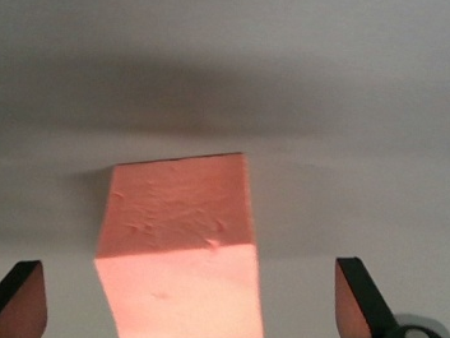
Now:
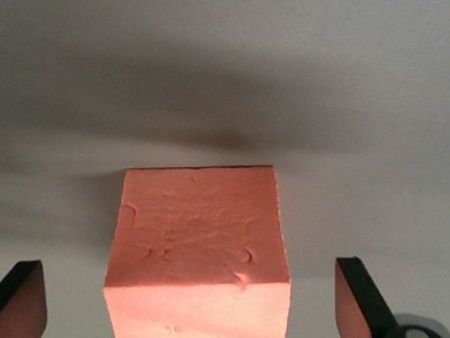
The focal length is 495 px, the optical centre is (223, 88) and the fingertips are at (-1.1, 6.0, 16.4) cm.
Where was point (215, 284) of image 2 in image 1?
[190, 250]
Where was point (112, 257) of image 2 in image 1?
[102, 236]
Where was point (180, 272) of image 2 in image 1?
[160, 242]
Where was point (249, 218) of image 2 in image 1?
[221, 196]
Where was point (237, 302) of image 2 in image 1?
[211, 265]
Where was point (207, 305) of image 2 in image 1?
[185, 269]
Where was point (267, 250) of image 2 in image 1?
[235, 220]
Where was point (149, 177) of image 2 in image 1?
[135, 170]
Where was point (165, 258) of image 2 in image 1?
[147, 233]
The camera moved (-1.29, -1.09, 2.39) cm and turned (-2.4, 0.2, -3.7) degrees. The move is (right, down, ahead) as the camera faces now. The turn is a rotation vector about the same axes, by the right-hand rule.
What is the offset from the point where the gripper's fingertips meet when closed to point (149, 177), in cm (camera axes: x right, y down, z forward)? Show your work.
Same point in image 1: (135, 170)
Lens distortion: small
With the camera's turn undone = (135, 170) rotated by (2.4, -0.2, 3.7) degrees = (129, 143)
Parallax in y = 143 - 177 = -34 px
Pixels from centre = 143 - 88 = 55 px
Depth = (focal length × move down - pixels from centre × move ahead) / parallax = (495 × (-1.09) - 55 × 2.39) / (-34) = (-539.55 - 131.45) / (-34) = -671 / (-34) = 19.7 cm
Right of the camera = (x - centre x) × depth / focal length = (149 - 223) × 19.7 / 495 = -2.9 cm
Down from the camera = (y - centre y) × depth / focal length = (177 - 88) × 19.7 / 495 = 3.5 cm
Offset = (right, down, depth) - fingertips = (-2.9, 3.5, 19.7) - (-1.1, 6.0, 16.4) = (-1.8, -2.5, 3.3) cm
Between the fingers? no
